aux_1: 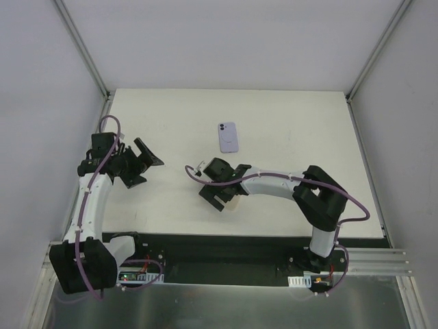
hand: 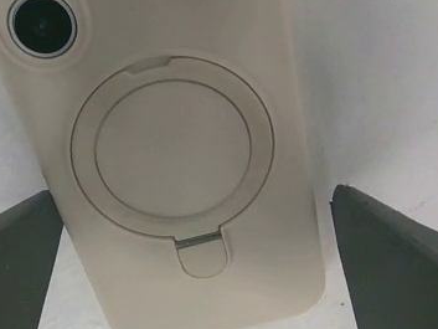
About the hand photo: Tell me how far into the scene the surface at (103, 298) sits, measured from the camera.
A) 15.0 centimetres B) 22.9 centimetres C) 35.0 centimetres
A

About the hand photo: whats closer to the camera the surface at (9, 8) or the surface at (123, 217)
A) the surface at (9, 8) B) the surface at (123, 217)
A

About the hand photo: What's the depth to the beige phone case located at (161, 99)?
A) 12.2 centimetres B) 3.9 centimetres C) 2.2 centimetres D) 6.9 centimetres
A

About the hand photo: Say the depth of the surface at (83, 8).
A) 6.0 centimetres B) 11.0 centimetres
B

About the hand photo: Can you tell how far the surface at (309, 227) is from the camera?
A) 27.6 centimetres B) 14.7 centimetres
B

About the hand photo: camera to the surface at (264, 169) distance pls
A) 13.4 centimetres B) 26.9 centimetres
A

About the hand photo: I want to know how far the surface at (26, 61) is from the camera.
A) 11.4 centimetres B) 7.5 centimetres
A

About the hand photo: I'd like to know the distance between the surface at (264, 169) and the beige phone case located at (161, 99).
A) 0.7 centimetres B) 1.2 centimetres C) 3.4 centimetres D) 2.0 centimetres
C

